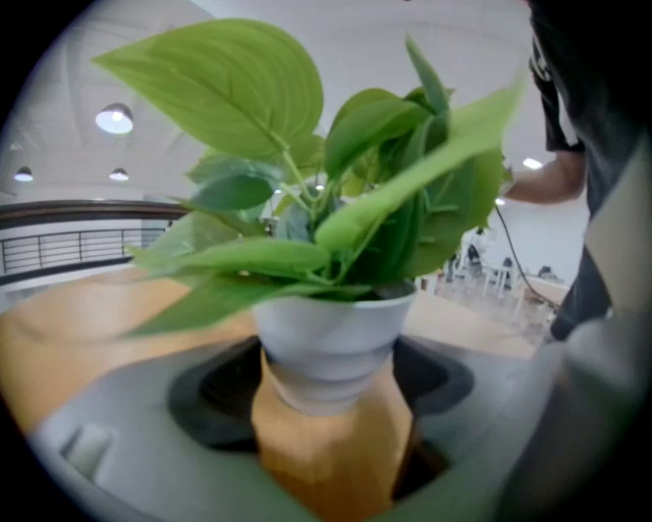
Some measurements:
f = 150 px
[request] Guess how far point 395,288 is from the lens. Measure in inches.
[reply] 3.9 in
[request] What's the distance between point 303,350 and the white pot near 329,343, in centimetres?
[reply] 1.6 cm
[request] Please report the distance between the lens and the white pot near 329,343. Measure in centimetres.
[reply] 6.9 cm
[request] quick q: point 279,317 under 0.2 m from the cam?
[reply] yes
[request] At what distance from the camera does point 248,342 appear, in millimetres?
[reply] 86 mm
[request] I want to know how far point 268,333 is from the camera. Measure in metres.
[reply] 0.080 m
